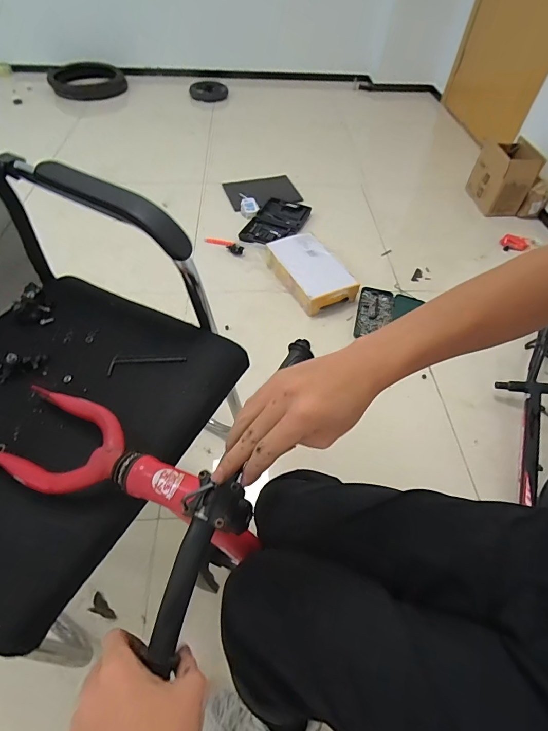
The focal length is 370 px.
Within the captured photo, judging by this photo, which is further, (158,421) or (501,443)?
(501,443)

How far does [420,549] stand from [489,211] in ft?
6.058

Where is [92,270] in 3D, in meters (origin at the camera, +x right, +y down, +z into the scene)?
(-0.648, -0.339, 1.339)

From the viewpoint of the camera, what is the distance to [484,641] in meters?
0.346

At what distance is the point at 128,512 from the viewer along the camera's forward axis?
0.487 meters

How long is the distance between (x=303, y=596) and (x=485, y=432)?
3.413ft

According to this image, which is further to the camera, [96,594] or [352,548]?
[96,594]

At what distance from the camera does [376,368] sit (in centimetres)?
31.6

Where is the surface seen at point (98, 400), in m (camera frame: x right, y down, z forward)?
(-0.262, 0.052, 0.562)

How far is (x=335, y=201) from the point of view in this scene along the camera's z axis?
1.897m

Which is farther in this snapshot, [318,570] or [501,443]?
[501,443]

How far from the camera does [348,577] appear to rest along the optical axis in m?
0.394

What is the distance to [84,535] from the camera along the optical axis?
1.526ft

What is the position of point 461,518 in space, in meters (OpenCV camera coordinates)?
(0.210, 0.172, 0.420)

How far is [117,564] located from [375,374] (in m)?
0.809

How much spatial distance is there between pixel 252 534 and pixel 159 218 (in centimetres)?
45.1

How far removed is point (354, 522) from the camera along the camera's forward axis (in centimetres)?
43.3

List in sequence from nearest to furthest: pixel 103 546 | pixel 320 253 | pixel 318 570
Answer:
1. pixel 318 570
2. pixel 103 546
3. pixel 320 253

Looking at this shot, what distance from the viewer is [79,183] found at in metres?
0.549

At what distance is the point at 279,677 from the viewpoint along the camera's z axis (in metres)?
0.355

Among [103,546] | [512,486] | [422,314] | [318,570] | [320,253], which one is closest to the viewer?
[422,314]

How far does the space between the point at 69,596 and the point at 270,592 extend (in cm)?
24.7

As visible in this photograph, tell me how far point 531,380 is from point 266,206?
1.249m
